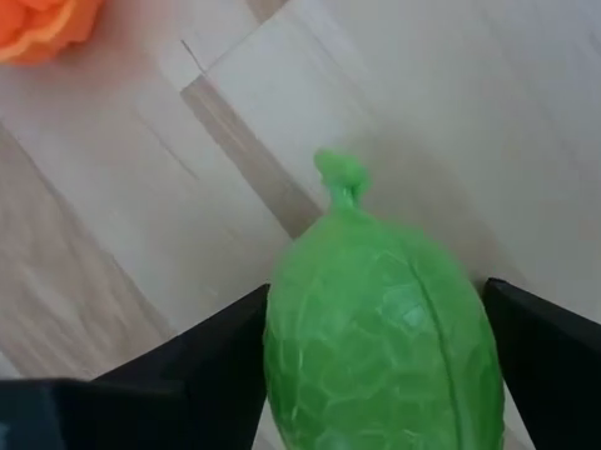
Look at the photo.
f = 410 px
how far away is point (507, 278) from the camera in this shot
10.4 cm

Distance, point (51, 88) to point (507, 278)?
13.4 cm

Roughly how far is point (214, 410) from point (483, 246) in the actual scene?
7.7 cm

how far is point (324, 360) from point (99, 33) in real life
10.3 cm

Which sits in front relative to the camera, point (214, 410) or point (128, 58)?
point (214, 410)

